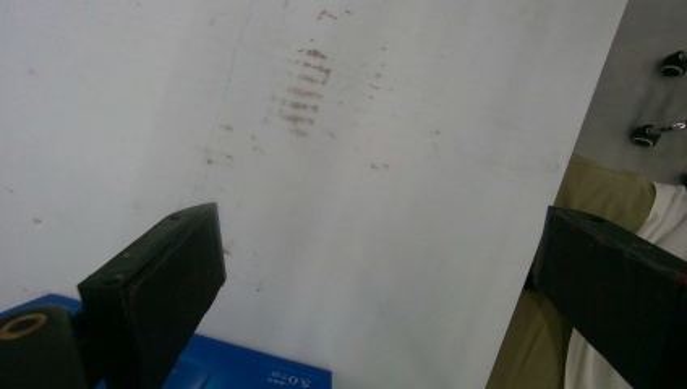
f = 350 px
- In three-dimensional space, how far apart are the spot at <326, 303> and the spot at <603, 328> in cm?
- approximately 24.5 cm
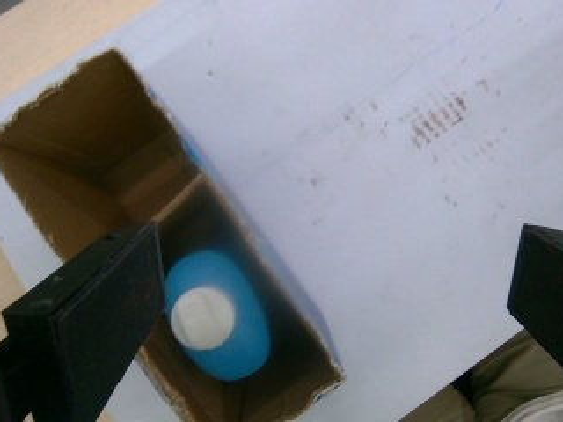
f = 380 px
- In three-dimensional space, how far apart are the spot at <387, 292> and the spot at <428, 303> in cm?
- approximately 4.4 cm
